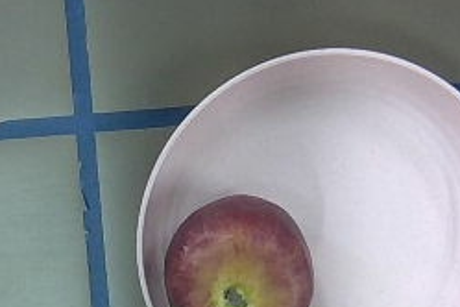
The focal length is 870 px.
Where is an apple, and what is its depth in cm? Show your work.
Location: (237, 256)
Edges: (165, 274), (313, 274)
Span in the image = 313 - 165 = 148 px
Actual span ≈ 6.8 cm
Distance = focal length · actual span / span in the image = 870 · 6.8 / 148 = 40.0 cm
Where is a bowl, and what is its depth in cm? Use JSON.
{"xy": [392, 172], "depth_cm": 45.7}
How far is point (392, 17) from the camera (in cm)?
44.3
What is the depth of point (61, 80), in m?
0.45
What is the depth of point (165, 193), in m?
0.44
